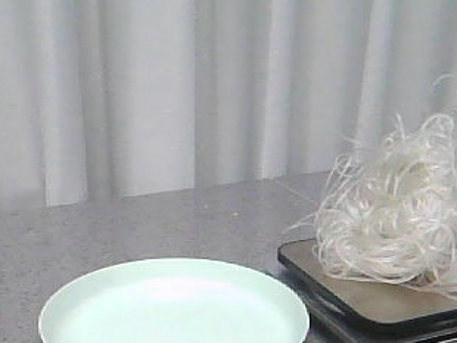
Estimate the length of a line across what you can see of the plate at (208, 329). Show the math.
Real span ≈ 18.0 cm
Edges: (40, 316), (303, 340)
Apparent span = √((303 - 40)² + (340 - 316)²) = 264 px
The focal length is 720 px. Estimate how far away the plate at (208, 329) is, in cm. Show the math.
Depth = focal length × real span / apparent span = 720 × 18.0 / 264 = 49.1 cm
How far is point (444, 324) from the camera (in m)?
0.473
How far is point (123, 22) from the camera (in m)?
0.736
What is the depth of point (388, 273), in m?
0.497
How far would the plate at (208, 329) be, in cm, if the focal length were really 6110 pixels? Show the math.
Depth = focal length × real span / apparent span = 6110 × 18.0 / 264 = 416.6 cm
